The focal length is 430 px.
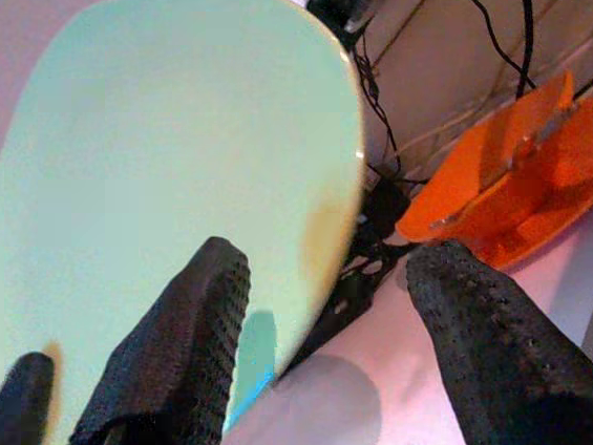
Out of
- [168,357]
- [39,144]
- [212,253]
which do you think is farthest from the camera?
[39,144]

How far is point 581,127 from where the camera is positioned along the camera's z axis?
0.345 m

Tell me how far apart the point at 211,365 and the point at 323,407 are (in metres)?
0.414

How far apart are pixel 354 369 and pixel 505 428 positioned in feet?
1.310

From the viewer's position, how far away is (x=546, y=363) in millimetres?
60

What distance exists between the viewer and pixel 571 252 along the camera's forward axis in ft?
0.920

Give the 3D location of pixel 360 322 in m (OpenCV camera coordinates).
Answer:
(0.081, 0.127, 0.528)

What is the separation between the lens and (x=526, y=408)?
6.0 cm

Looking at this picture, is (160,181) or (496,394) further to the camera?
(160,181)

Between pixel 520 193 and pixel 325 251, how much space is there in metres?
0.266

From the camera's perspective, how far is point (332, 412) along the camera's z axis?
416 millimetres

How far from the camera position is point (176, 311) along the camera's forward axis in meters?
0.071

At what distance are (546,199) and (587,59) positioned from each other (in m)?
0.191

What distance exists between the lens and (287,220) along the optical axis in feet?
0.441

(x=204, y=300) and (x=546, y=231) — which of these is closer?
(x=204, y=300)

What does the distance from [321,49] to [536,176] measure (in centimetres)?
26.1

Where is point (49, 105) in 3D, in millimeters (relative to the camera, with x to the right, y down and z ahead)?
(-131, -62, 224)

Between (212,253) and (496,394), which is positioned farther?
(212,253)

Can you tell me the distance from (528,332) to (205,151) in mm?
136

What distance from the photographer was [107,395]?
61mm

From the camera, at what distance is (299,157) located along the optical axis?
0.136 m

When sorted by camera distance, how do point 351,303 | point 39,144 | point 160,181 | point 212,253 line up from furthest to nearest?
point 351,303 > point 39,144 > point 160,181 > point 212,253

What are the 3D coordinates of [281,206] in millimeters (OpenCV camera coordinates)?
(-5, -5, 138)
